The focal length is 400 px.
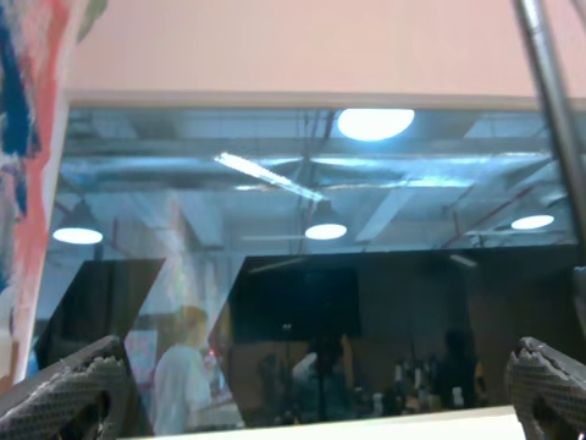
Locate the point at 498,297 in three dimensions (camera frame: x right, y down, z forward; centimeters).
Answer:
(59.2, 22.3, 110.2)

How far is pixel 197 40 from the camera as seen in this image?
0.903 meters

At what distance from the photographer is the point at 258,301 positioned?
1.059 metres

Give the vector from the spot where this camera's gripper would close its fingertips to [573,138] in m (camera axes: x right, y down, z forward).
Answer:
(0.221, -0.099, 0.209)

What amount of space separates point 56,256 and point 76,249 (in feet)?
0.163

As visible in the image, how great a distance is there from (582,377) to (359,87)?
897mm

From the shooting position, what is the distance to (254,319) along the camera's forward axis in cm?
104.2

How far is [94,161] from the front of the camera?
1140mm

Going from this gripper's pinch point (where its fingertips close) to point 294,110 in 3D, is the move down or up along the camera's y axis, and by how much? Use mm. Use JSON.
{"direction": "up", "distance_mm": 293}

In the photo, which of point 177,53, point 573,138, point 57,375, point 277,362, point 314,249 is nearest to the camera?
point 57,375

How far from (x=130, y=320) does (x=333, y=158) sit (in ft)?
2.299

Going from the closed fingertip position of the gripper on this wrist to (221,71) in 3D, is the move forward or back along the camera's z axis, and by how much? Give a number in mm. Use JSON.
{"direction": "forward", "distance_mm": 798}

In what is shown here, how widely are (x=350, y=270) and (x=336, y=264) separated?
45 mm

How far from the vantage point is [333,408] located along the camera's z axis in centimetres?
97.7

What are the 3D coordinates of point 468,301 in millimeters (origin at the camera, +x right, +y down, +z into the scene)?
(498, 231, 1096)

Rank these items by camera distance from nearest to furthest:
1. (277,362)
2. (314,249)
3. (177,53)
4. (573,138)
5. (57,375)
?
1. (57,375)
2. (573,138)
3. (177,53)
4. (277,362)
5. (314,249)

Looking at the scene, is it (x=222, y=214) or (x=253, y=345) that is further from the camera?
(x=222, y=214)

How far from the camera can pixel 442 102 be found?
0.905 meters

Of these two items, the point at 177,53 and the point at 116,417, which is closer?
the point at 116,417

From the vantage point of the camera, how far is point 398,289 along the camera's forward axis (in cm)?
109.7

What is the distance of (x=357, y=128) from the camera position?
104.8 cm

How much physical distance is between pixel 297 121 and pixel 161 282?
54.7cm

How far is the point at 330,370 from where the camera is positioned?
100.9cm

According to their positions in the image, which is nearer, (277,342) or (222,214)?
(277,342)

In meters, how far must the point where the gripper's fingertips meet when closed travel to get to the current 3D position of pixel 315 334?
0.982

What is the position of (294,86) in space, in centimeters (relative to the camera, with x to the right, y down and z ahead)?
(0.5, -30.0, 89.2)

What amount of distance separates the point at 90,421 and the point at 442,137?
113.9 centimetres
